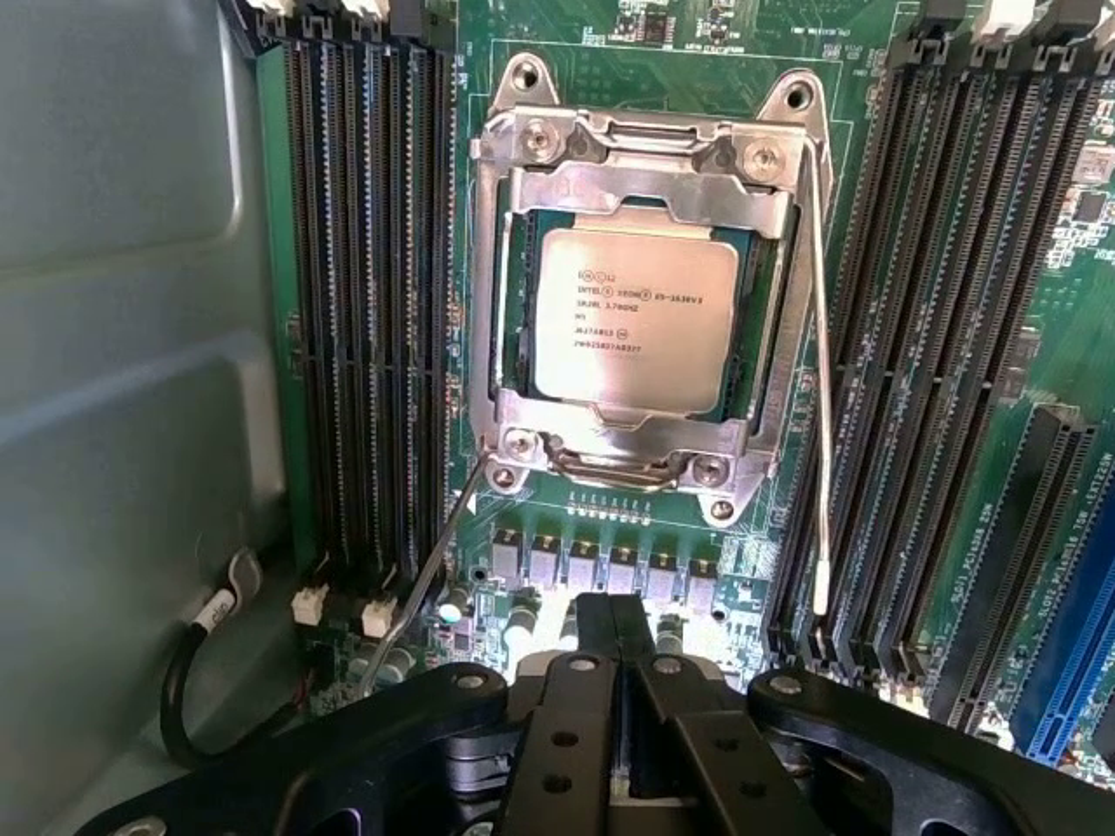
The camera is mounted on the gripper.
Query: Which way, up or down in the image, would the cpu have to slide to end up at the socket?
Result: up
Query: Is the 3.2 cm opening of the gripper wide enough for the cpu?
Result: nope
